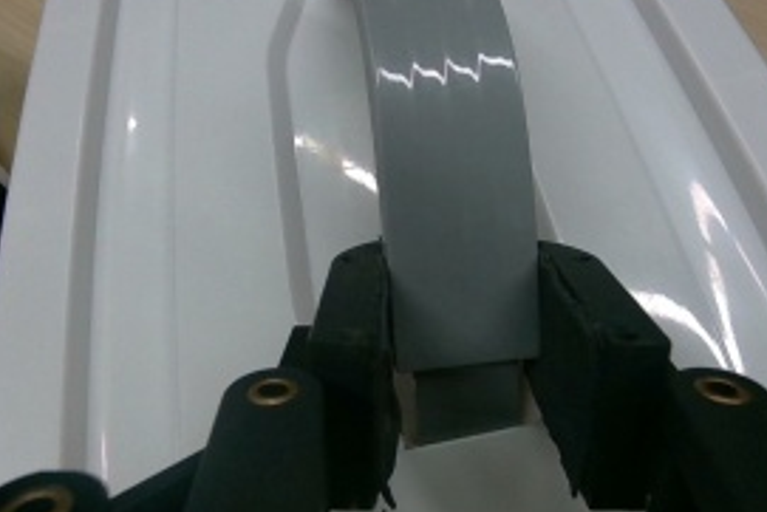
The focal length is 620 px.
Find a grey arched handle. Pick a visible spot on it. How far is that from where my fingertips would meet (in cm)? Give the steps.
Where the fingertips would meet: at (455, 287), depth ≈ 11.2 cm
Grey arched handle: at (445, 103), depth ≈ 9.9 cm
Ahead = object depth - fingertip depth = 9.9 - 11.2 = -1.3 cm
Right of the fingertips ≈ -0.3 cm
Down from the fingertips ≈ -3.0 cm
Straight-line distance = sqrt(ahead^2 + right^2 + down^2) = sqrt((-1.3)^2 + (-0.3)^2 + (-3.0)^2) = 3.3 cm
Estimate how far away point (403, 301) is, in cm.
9.6
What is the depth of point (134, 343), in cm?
17.3
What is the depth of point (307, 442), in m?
0.06
